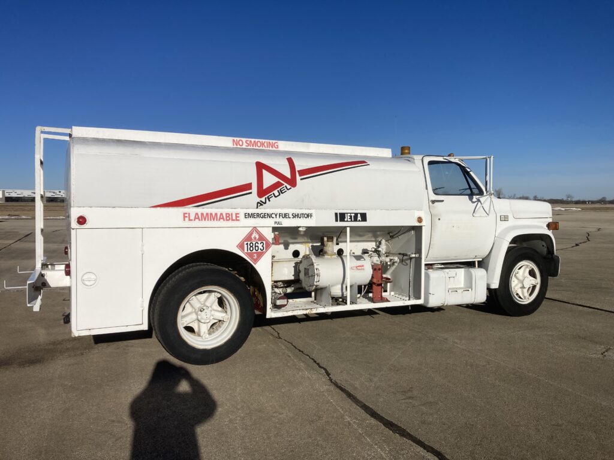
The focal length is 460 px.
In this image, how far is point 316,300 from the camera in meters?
6.63

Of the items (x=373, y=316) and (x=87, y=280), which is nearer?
(x=87, y=280)

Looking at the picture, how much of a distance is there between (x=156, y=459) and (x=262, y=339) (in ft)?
9.88

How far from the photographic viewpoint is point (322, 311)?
20.1 ft

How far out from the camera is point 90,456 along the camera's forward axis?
3.33 meters

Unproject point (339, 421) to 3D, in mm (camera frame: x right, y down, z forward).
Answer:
(271, 1617, 3881)

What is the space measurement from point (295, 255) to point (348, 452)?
141 inches

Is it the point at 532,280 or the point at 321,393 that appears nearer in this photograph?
the point at 321,393

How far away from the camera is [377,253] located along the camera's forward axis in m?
7.12

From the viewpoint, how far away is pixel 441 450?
3441 mm

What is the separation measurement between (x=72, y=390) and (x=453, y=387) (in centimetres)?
376

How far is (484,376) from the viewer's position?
491 centimetres

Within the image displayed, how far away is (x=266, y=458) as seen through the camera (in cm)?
333

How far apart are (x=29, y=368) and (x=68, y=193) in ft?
6.54

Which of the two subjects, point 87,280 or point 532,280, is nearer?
point 87,280

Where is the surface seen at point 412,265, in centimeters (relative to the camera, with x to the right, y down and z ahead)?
(160, 54, 698)

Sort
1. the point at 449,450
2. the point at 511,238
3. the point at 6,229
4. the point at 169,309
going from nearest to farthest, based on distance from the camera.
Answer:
1. the point at 449,450
2. the point at 169,309
3. the point at 511,238
4. the point at 6,229

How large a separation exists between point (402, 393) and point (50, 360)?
4044 mm

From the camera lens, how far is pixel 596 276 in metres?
11.9

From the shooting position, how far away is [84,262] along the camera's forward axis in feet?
15.6

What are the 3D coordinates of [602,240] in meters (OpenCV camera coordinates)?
(14.25, 0.51, 22.19)

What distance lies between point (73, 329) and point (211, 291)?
1.48 meters

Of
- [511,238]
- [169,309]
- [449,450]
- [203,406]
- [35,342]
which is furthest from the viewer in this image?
[511,238]
